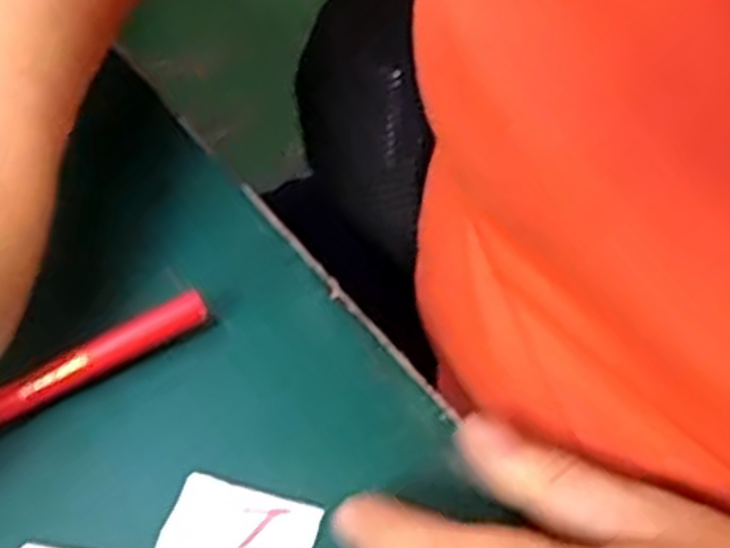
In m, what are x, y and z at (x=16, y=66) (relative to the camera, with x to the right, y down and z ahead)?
(-0.090, -0.053, 0.257)

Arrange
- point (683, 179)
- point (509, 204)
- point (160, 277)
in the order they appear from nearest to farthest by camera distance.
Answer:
point (683, 179) < point (509, 204) < point (160, 277)

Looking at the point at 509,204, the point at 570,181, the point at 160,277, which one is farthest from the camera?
the point at 160,277

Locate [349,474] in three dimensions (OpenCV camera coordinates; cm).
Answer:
(-0.5, 5.9, 28.3)

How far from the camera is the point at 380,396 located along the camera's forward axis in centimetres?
29.5

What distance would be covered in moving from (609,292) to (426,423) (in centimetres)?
7.7

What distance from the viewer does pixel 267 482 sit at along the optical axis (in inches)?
11.11

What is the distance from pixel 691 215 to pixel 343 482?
0.130m

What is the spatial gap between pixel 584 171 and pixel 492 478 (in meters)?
0.082

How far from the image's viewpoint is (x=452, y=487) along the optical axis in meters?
0.277

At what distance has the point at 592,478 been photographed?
0.236 m

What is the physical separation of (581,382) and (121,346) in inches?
5.29

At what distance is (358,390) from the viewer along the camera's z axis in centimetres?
29.6

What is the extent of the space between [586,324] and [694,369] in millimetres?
35

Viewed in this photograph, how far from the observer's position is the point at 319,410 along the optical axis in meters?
0.293

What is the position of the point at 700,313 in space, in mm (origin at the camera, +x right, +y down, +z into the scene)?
(77, 9, 218)

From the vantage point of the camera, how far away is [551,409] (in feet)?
0.932

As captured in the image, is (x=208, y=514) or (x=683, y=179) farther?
(x=208, y=514)

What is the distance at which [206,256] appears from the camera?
31.8 centimetres

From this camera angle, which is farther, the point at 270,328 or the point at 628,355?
the point at 270,328

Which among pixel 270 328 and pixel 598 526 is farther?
pixel 270 328

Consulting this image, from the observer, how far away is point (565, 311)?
0.852ft
